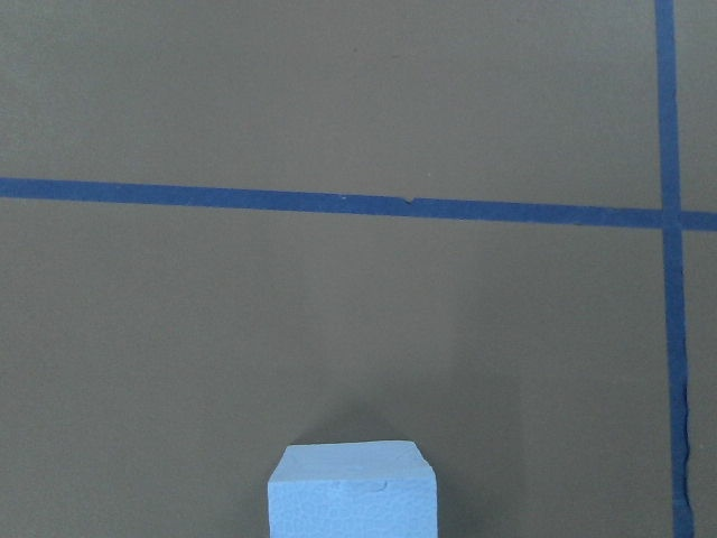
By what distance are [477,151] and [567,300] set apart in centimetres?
8.7

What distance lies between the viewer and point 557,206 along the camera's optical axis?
0.861ft

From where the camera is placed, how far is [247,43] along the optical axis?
0.27 meters

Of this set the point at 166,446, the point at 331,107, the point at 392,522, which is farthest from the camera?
the point at 331,107

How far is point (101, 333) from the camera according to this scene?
0.25 meters

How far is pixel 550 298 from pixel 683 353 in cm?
7.1

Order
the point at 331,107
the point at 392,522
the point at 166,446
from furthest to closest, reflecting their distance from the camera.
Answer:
the point at 331,107 → the point at 166,446 → the point at 392,522

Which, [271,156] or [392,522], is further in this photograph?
[271,156]

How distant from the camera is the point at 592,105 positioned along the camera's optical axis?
0.881 feet

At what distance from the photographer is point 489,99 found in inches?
10.55

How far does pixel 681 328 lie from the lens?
10.09 inches

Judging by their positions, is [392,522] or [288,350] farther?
[288,350]

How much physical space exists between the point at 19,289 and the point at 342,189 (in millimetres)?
165

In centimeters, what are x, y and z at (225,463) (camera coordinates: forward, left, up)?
(24.5, 6.3, -9.1)

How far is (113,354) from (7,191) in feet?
0.32

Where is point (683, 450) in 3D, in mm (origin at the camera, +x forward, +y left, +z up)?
(250, -157, -86)

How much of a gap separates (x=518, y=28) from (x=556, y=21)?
0.068 ft

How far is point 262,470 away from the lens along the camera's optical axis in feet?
0.81

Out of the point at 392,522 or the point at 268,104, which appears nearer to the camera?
the point at 392,522

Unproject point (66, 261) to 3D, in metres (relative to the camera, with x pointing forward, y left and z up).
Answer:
(0.255, 0.143, 0.005)

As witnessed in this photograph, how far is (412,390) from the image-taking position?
25.1 cm

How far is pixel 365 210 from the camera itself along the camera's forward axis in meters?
0.26

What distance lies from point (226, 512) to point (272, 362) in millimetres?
72
